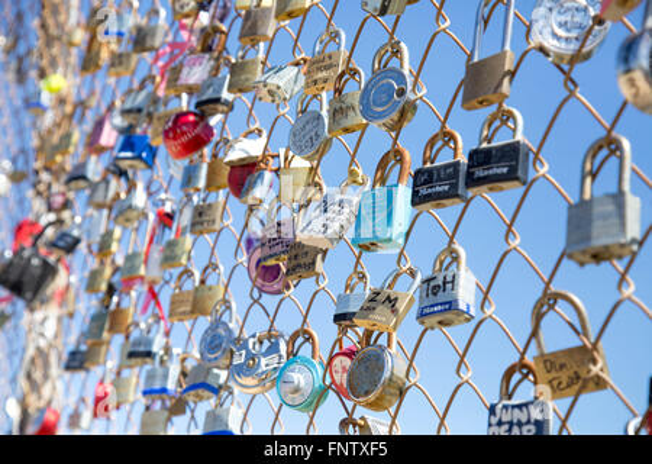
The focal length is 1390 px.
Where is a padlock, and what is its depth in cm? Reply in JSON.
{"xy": [604, 212], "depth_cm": 83.8}
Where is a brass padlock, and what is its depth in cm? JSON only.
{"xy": [570, 358], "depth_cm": 88.3}
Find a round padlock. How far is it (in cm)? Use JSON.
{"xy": [302, 376], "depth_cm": 107.6}
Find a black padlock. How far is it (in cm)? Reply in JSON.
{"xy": [499, 158], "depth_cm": 92.4}
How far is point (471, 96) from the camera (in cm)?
98.0
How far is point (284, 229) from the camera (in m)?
1.151
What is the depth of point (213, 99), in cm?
132.5
